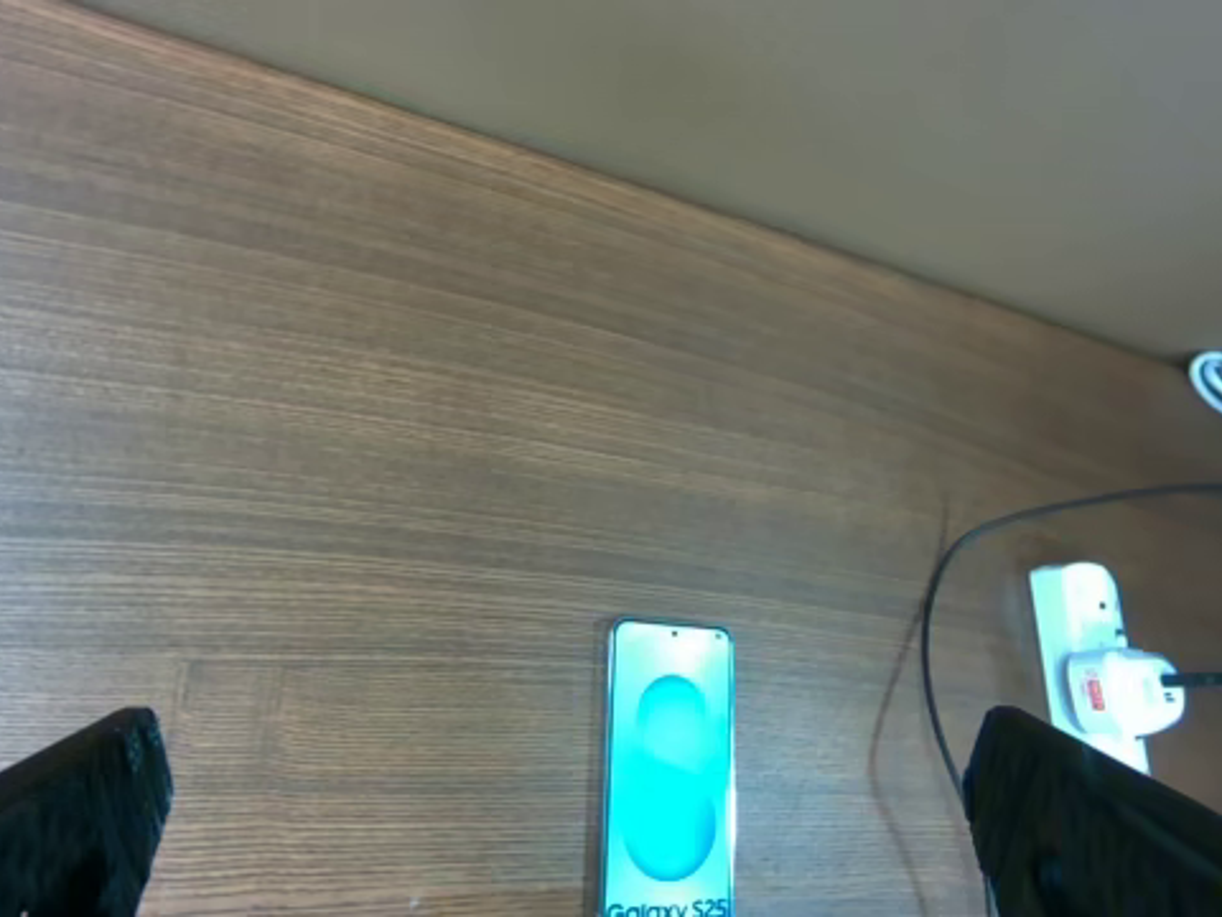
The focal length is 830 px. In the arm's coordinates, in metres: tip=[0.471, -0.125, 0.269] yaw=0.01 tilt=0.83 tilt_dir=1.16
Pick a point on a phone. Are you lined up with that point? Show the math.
Phone: at (670, 686)
Going straight down, the gripper lands at: (290, 714)
Gap right in the image ≈ 0.178 m
Gap up in the image ≈ 0.013 m
Image right, in the arm's axes = (cos(yaw), sin(yaw)) = (cos(0.01), sin(0.01)) = (1.000, 0.010)
Image up, in the arm's axes = (-sin(yaw), cos(yaw)) = (-0.010, 1.000)
Move = gap right × image right + gap up × image up = 0.178 × (1.000, 0.010) + 0.013 × (-0.010, 1.000) = (0.178, 0.015) m
New position = tip + move = (0.471, -0.125) + (0.178, 0.015) = (0.649, -0.110) m
Length of the move = √(0.178² + 0.015²) = 0.179 m
Lined up (within 0.02 m)? 0.179 ≥ 0.02, so no
